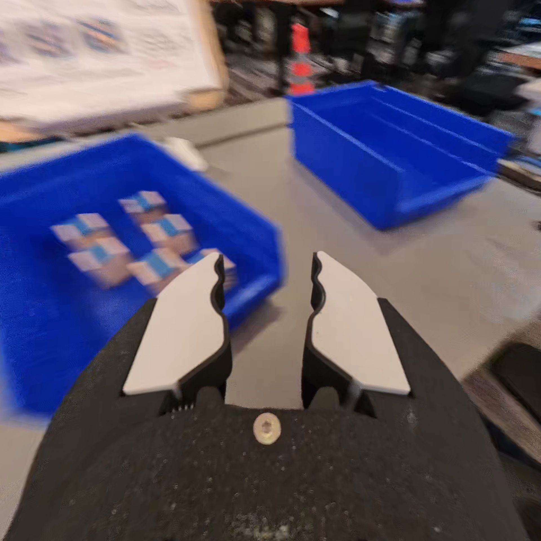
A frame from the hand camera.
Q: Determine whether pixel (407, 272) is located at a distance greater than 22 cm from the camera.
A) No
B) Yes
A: B) Yes
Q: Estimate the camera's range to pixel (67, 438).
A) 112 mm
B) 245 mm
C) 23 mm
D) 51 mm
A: D) 51 mm
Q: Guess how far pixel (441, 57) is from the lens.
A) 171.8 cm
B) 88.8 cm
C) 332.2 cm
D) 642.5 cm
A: C) 332.2 cm
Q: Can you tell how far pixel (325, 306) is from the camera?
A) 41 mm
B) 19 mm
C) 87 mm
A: C) 87 mm
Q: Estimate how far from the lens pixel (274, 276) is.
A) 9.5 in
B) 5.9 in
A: A) 9.5 in
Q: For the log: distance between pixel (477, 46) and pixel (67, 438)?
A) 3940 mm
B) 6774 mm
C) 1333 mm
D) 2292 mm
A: D) 2292 mm
